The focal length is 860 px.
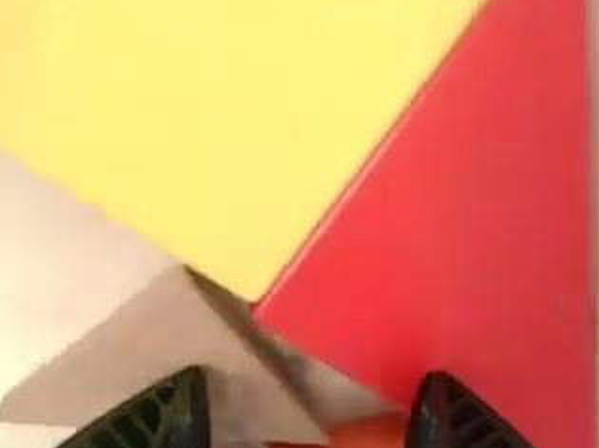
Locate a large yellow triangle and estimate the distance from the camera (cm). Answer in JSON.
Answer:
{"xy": [204, 93], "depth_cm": 10.9}

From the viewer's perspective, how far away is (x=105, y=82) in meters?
0.107

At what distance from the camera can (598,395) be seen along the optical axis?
0.443 feet

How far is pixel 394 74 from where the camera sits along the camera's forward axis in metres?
0.112

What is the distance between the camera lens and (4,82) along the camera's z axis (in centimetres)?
10.6

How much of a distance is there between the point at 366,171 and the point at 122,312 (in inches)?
1.58

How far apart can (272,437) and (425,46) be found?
2.46 inches

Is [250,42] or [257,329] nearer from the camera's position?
[250,42]

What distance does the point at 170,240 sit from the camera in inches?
4.50

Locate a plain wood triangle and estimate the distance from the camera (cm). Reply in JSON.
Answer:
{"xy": [166, 359], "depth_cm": 12.6}

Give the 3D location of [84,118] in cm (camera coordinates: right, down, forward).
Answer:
(-2.7, -1.3, 10.8)

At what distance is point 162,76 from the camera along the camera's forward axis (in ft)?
0.355

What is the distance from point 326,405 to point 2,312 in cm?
5.1

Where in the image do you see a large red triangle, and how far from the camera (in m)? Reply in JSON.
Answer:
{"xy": [487, 245], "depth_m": 0.123}

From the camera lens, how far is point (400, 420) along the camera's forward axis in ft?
0.449

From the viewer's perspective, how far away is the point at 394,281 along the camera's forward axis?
0.399ft

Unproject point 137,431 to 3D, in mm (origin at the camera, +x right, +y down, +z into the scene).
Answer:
(-21, 27, 109)
